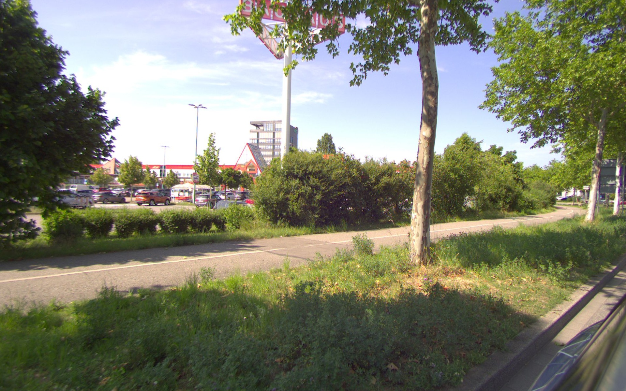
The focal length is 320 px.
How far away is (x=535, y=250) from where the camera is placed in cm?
759

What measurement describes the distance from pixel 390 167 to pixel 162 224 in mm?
10887

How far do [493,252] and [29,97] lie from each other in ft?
35.2

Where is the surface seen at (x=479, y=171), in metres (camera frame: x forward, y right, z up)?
(25.55, 13.50, 1.51)

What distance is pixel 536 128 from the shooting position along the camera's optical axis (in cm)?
1649

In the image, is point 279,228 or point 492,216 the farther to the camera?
point 492,216

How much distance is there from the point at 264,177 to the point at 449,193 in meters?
15.4

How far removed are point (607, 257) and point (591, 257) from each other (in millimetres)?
262

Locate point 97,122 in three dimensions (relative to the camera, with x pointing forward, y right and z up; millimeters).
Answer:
(8479, -5522, 1749)

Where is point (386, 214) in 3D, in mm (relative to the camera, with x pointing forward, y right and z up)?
(15779, 3781, -1051)

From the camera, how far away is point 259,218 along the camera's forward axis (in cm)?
1233

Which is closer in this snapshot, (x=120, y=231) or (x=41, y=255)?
(x=41, y=255)

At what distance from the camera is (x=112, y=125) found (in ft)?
27.9

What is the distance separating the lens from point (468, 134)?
41518mm

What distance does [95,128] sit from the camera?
329 inches

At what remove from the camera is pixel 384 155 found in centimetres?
1651

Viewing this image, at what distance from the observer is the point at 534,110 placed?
56.9ft

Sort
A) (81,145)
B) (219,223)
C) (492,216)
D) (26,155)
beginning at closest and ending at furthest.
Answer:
(26,155), (81,145), (219,223), (492,216)

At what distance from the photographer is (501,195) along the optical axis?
29525mm

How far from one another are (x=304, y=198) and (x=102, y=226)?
312 inches

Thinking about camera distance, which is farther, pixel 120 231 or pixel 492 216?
pixel 492 216

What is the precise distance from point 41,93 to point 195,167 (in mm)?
10360

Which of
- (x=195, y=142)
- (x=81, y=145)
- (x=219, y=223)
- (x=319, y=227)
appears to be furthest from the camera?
(x=195, y=142)
